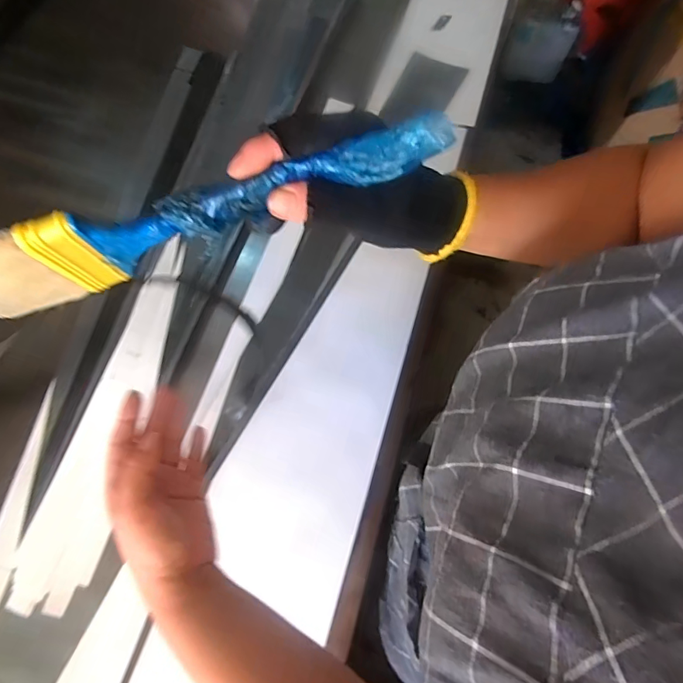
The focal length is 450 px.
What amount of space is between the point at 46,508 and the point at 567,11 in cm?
170.6

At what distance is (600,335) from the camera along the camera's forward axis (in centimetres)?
23.1

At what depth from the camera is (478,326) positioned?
567 millimetres

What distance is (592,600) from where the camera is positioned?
18.0 centimetres

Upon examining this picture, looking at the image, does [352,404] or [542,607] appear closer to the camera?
[542,607]

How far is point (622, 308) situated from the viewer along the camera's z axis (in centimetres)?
22.2

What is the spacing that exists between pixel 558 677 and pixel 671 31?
1293 millimetres

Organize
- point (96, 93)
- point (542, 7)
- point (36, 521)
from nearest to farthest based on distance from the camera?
point (36, 521) → point (96, 93) → point (542, 7)

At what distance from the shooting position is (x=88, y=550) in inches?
18.51

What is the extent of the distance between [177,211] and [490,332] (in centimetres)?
20.4

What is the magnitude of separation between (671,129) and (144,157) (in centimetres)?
130.3

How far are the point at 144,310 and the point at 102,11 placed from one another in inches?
22.28

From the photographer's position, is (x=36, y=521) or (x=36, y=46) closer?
(x=36, y=521)

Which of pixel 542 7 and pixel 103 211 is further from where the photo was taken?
pixel 542 7

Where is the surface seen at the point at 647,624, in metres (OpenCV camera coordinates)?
(0.101, 0.093, 0.164)

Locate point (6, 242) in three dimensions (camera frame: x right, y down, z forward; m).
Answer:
(-0.154, -0.046, 0.197)

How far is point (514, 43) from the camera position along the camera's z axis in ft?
4.63

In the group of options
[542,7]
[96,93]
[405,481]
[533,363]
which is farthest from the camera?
[542,7]

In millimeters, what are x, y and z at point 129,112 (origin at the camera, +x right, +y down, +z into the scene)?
(-329, -357, 665)

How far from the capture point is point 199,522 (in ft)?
1.17

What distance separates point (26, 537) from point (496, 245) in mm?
542

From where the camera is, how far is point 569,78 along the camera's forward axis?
1517 millimetres

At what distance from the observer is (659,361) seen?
20.2 cm
